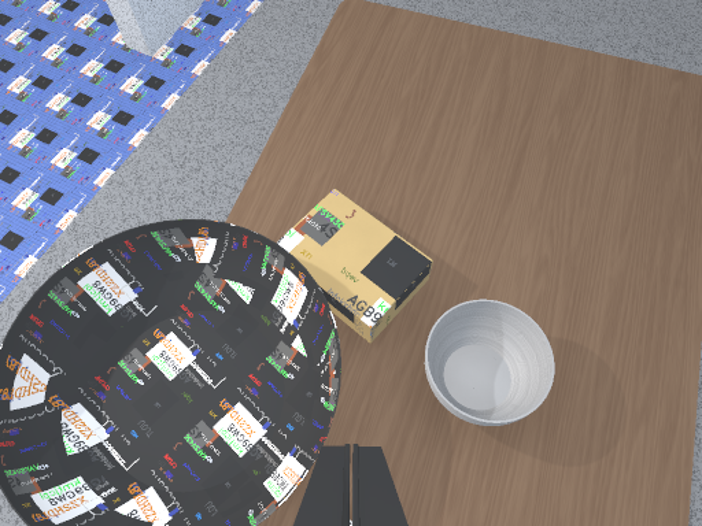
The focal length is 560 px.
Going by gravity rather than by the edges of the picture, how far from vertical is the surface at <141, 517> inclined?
approx. 43 degrees
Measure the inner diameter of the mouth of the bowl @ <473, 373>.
approx. 0.092 m
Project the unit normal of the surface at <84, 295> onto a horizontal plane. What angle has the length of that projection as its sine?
approx. 61 degrees
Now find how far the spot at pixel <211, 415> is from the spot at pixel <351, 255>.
approx. 0.173 m
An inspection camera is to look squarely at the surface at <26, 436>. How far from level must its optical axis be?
approx. 30 degrees
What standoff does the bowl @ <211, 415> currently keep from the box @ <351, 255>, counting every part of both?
approx. 0.017 m
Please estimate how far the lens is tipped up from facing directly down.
approx. 27 degrees
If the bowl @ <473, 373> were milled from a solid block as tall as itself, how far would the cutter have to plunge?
approx. 0.050 m
